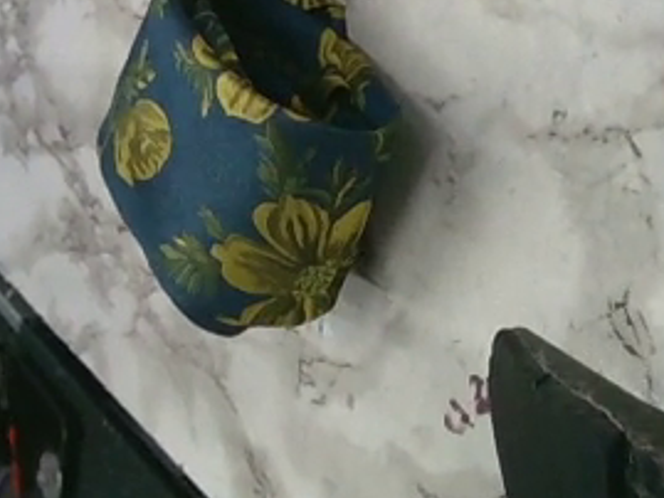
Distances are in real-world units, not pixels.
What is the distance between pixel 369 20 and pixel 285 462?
13.8cm

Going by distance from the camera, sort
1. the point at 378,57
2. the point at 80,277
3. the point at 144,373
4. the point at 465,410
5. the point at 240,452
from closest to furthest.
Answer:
the point at 465,410 → the point at 378,57 → the point at 240,452 → the point at 144,373 → the point at 80,277

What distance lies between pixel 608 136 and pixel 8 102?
43.3 cm

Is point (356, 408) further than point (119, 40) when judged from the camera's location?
No

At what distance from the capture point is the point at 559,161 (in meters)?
0.210

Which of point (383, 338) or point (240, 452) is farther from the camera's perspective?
point (240, 452)

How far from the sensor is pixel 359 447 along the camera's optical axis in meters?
0.272

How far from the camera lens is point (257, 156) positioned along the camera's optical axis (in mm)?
214

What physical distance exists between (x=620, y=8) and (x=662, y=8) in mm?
10

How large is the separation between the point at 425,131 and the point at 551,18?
0.047m

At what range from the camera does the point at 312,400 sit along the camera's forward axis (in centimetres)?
29.1

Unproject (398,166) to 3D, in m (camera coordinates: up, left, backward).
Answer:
(0.022, -0.017, -0.255)

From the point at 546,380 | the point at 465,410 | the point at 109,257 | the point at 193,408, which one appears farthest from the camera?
the point at 109,257

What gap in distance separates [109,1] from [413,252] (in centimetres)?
23.3

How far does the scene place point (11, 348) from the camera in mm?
532

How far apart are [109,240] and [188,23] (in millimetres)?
210

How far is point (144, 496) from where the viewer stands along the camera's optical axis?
40.2 centimetres

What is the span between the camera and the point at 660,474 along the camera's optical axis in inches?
3.48

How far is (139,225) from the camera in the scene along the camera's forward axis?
248 mm

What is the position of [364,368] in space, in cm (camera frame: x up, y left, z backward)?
(-3.3, -0.8, -26.9)

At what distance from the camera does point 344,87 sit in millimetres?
251

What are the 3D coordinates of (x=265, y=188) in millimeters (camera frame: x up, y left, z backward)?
(14, 15, -216)

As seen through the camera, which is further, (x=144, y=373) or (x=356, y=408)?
(x=144, y=373)
